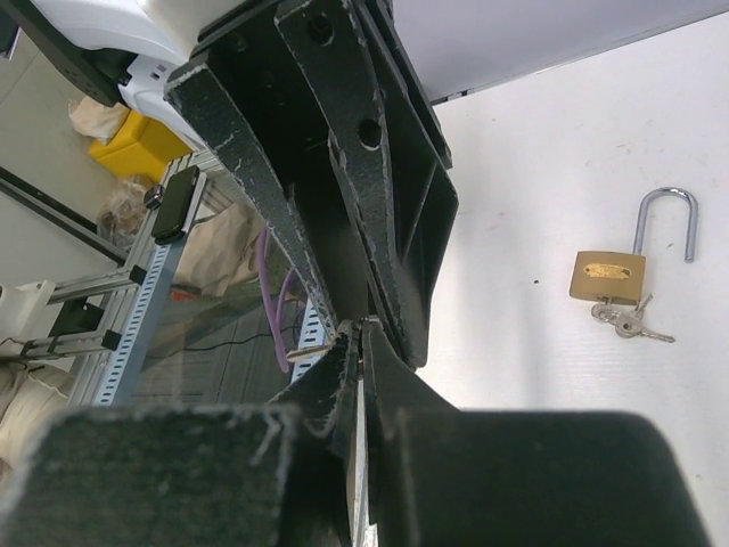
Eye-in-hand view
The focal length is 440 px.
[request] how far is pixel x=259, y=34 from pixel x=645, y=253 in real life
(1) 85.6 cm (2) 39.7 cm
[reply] 2
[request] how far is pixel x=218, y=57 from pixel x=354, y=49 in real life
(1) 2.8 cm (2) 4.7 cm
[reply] 2
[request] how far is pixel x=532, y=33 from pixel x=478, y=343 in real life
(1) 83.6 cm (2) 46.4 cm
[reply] 2
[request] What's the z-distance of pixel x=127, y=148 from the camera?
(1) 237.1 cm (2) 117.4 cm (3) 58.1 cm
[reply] 1
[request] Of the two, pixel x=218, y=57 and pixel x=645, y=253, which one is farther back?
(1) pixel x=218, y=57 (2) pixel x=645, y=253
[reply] 2
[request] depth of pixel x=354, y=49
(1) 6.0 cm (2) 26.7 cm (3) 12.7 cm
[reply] 3
